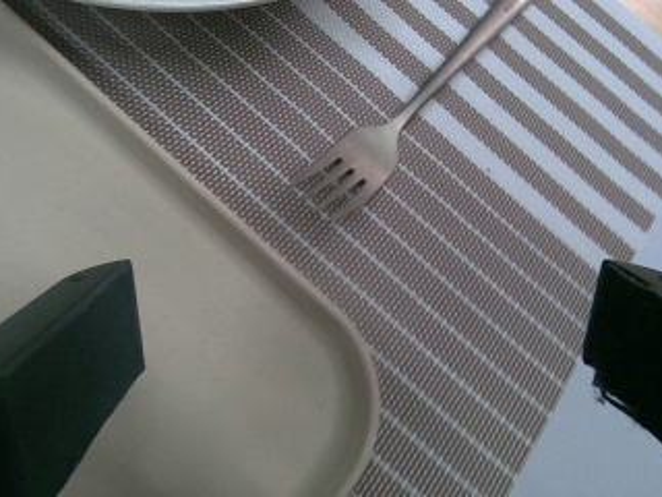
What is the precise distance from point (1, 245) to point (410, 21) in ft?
0.59

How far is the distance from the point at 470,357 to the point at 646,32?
21.2cm

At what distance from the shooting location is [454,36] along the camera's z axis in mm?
203

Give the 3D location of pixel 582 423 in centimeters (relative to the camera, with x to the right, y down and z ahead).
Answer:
(9.1, 6.3, 16.4)

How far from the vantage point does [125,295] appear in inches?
3.24

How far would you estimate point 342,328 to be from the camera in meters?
0.14

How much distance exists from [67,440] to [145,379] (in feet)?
0.20

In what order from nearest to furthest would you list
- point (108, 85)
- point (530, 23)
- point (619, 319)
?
point (619, 319) → point (108, 85) → point (530, 23)

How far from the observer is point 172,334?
0.13 metres

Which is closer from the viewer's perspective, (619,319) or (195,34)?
(619,319)

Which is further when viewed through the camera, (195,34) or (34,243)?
(195,34)

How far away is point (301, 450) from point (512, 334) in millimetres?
88

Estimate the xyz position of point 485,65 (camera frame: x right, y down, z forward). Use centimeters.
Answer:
(6.9, -8.2, 20.3)

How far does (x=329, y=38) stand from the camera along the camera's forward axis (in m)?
0.18

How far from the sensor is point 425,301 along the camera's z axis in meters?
0.16

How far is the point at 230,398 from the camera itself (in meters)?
0.13

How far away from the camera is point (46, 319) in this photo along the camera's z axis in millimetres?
65
